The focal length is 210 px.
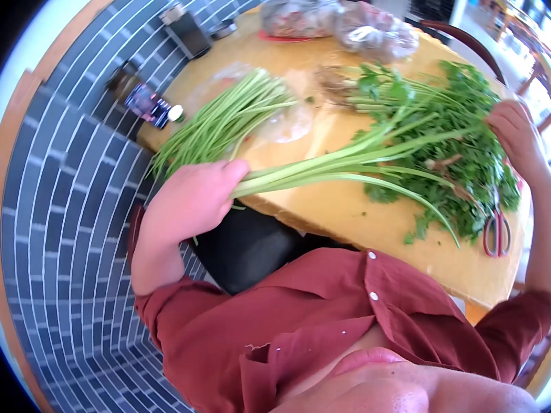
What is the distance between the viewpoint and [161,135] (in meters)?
0.545

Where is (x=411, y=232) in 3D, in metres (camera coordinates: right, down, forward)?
(0.237, 0.045, 0.314)

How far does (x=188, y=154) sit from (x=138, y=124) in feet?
1.353

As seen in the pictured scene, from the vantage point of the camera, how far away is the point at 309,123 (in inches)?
16.06

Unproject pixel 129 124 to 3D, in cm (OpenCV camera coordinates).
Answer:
(-53.1, -29.4, 58.7)

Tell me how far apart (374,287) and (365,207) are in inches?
6.44

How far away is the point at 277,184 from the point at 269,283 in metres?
0.117

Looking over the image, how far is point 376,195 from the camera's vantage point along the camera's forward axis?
1.128ft

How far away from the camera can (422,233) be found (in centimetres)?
30.6

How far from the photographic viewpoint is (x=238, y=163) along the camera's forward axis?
0.766 feet

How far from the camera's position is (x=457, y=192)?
26.4 centimetres

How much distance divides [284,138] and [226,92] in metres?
0.171

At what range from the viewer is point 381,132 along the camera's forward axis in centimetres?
21.2

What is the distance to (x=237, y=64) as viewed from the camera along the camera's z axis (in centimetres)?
42.8

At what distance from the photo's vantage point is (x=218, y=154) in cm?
43.7

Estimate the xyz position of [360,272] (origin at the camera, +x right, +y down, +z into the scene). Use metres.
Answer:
(0.112, 0.088, 0.254)
